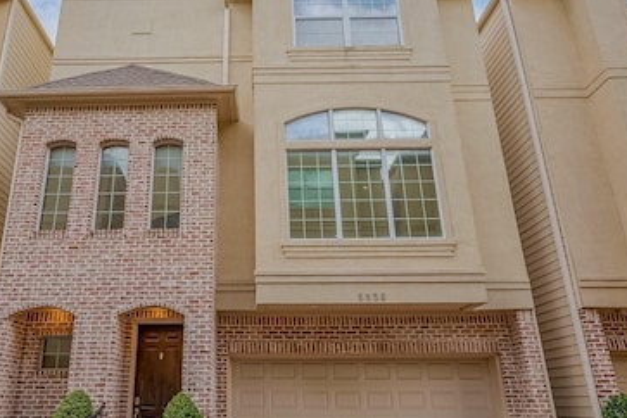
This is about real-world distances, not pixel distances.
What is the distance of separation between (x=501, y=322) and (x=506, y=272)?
958 mm

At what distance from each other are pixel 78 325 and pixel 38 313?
4.65ft

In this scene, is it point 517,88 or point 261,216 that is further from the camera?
point 517,88

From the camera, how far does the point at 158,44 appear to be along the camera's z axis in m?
10.6

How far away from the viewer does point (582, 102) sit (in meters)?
10.6

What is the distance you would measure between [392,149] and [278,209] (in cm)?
247

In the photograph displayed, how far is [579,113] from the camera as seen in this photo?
10493 mm

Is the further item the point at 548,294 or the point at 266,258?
the point at 548,294

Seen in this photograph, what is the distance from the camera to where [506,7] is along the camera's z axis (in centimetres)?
1128

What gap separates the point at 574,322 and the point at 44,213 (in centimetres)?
970

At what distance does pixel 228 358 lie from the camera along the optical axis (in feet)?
28.2

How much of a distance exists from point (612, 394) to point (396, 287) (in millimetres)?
4035

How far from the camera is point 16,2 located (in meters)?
9.96

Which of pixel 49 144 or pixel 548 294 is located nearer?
pixel 49 144

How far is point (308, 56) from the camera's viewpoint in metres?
9.64

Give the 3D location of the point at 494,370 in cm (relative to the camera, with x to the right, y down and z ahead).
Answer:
(330, 305, 941)

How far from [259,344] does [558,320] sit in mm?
5569

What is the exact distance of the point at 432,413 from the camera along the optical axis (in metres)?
9.12

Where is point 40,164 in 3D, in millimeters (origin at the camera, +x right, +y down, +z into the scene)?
(-5133, -829, 8037)

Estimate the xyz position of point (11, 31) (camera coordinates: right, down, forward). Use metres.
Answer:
(-6.96, -4.08, 9.79)

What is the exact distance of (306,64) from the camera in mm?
9548
